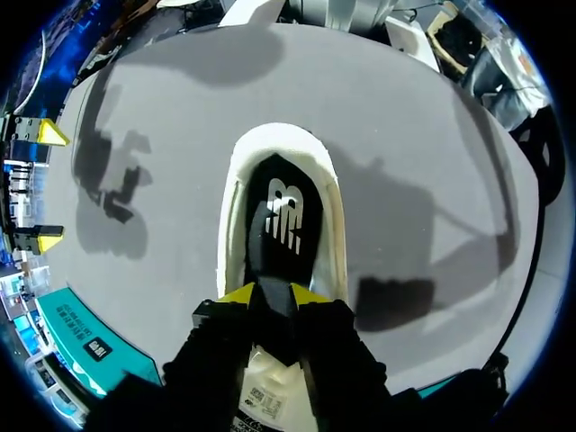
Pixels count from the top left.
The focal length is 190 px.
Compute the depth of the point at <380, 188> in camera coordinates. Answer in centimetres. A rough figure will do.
About 19 cm

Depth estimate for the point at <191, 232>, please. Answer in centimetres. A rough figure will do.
About 20 cm

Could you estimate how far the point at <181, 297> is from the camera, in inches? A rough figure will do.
About 8 in

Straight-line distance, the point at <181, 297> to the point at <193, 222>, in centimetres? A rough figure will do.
About 10 cm

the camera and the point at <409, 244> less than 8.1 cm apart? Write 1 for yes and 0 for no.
0

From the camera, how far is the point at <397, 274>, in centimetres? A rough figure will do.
About 19 cm

